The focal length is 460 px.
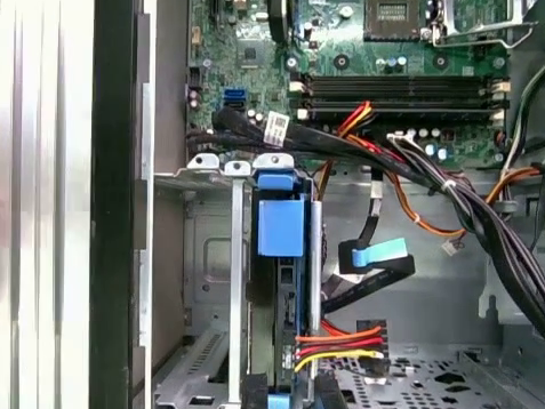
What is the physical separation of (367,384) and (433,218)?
0.139 meters

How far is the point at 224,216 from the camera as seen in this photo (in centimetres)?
36.8

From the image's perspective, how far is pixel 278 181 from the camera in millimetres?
208

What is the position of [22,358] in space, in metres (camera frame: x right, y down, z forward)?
(-0.216, 0.132, 0.380)

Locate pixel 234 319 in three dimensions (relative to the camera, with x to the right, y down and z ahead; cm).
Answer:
(-1.8, 5.5, 21.5)

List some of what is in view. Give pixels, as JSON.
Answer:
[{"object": "blue-ended cable", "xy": [373, 256]}]

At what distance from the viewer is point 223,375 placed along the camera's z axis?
263 millimetres

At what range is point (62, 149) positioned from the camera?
0.380 metres

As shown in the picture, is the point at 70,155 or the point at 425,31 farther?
the point at 70,155

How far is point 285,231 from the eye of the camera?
0.697 ft

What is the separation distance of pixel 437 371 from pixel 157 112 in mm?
266

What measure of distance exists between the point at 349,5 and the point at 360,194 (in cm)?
14.7

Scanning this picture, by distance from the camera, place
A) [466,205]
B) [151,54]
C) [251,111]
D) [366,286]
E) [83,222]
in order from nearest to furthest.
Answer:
[151,54]
[366,286]
[466,205]
[251,111]
[83,222]

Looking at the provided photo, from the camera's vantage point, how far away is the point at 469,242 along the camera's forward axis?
0.360 meters

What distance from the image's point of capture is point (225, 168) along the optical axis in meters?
0.213

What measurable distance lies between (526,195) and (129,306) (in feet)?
0.896

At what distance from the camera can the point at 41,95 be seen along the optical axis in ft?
1.253

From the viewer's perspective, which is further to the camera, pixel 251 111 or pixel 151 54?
pixel 251 111
